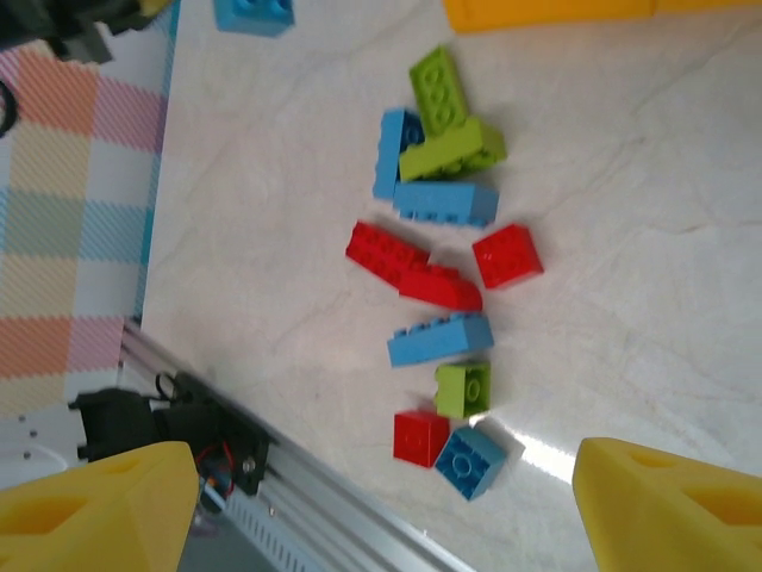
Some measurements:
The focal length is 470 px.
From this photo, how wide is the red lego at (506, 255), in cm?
The red lego at (506, 255): about 3.4 centimeters.
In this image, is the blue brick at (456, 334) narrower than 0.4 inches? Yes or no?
No.
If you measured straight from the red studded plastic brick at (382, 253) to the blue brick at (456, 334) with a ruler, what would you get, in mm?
My estimate is 89 millimeters.
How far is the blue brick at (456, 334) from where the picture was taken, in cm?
Its depth is about 28.6 centimeters.
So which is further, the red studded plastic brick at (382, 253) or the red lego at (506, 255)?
The red studded plastic brick is further away.
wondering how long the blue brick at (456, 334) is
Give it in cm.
Probably 6.9 centimeters.
